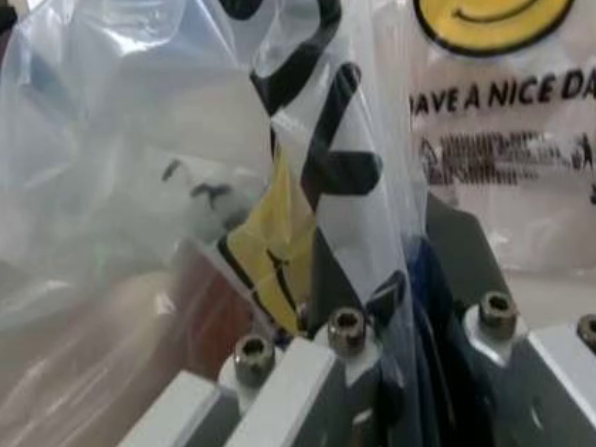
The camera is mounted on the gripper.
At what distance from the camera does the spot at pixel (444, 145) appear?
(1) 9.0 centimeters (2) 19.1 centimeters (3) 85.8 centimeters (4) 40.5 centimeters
(4)
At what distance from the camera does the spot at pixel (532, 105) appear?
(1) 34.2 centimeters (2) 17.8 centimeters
(1)
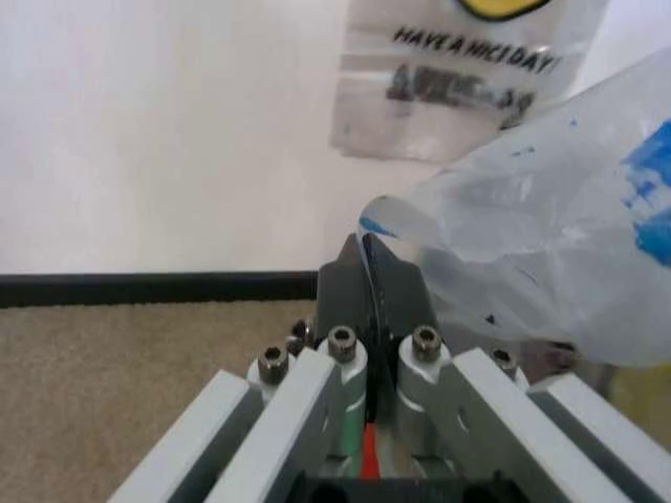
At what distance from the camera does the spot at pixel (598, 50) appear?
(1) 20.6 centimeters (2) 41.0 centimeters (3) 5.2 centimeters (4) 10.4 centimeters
(2)
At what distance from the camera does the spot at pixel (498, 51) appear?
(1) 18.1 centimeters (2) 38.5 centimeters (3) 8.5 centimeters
(2)
